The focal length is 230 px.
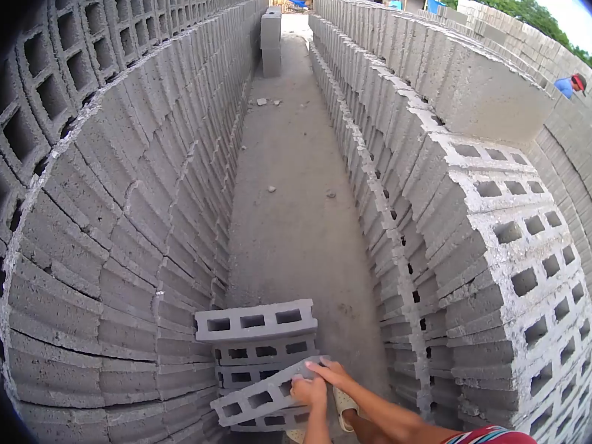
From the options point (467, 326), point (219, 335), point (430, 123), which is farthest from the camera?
point (219, 335)

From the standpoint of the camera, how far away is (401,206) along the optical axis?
710mm

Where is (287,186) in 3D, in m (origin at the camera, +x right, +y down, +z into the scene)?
(-0.059, -0.244, 1.544)

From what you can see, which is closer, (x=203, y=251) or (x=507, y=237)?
(x=507, y=237)

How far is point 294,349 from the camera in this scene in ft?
2.596

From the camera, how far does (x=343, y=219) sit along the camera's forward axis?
1329 mm

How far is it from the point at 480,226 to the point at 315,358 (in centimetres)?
51.5

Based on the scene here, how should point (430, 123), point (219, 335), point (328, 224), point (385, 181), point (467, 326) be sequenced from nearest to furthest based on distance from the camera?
point (467, 326)
point (430, 123)
point (219, 335)
point (385, 181)
point (328, 224)

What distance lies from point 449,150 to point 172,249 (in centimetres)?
74.2

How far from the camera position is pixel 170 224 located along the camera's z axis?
61.1 centimetres

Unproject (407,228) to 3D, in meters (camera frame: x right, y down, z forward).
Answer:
(0.370, 0.020, 0.696)

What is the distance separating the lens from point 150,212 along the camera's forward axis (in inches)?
20.05

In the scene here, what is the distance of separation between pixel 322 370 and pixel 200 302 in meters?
0.564

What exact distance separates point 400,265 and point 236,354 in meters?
0.722

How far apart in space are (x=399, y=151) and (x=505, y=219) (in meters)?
0.317

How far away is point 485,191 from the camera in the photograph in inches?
12.75

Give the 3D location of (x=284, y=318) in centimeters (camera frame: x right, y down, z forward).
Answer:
(-4.0, 30.0, 66.4)

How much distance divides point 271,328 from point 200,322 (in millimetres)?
247

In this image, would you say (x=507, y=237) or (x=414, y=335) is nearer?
(x=507, y=237)

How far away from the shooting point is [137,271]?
0.426 meters

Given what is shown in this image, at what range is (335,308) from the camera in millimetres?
1068

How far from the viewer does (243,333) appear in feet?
2.115
